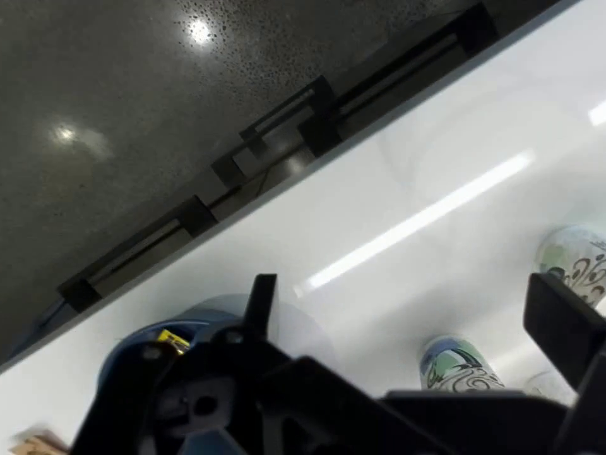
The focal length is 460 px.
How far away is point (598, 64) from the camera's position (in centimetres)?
34.9

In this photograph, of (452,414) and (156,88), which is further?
(156,88)

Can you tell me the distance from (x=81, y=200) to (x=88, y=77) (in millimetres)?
340

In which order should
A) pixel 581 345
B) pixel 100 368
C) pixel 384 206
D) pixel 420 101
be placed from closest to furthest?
pixel 581 345 < pixel 420 101 < pixel 384 206 < pixel 100 368

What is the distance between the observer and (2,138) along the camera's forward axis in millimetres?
1260

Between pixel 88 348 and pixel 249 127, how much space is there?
0.85 metres

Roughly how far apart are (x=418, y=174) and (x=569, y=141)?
0.12m

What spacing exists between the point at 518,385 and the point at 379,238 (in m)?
0.22

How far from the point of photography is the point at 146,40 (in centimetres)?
115.4

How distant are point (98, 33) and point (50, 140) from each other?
316 mm

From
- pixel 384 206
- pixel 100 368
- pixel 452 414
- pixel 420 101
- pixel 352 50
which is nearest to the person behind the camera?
pixel 452 414

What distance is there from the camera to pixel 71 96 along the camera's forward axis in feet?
3.98

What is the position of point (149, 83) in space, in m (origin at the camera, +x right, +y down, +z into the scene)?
(-0.388, -0.367, 1.193)

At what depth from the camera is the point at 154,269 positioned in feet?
1.43

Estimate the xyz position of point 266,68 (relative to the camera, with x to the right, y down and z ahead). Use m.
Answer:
(-0.092, -0.399, 1.169)

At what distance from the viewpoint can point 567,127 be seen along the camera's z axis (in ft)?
1.21

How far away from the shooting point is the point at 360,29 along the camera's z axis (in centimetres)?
112.0

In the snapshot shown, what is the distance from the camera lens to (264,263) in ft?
1.39

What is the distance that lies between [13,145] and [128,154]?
30.3cm

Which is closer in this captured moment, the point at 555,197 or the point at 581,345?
the point at 581,345

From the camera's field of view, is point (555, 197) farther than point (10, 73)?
No

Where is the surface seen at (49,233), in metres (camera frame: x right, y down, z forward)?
(-0.733, 0.018, 1.366)

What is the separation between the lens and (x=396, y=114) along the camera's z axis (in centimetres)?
37.9
